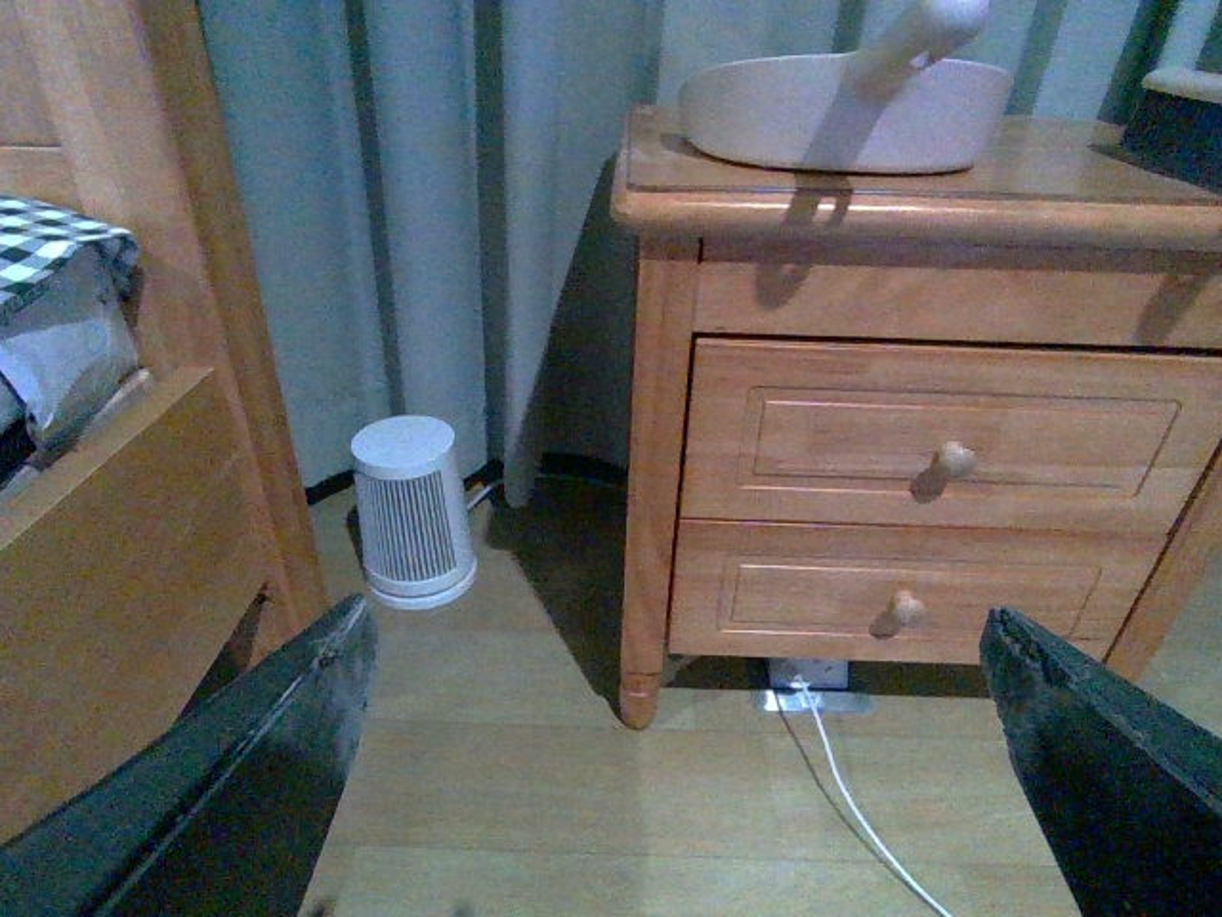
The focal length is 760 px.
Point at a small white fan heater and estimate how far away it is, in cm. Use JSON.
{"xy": [415, 509], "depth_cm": 80.8}
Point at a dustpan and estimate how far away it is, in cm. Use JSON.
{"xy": [841, 113], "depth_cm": 45.5}
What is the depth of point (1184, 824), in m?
0.069
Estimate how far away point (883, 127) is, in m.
0.458
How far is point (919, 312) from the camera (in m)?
0.479
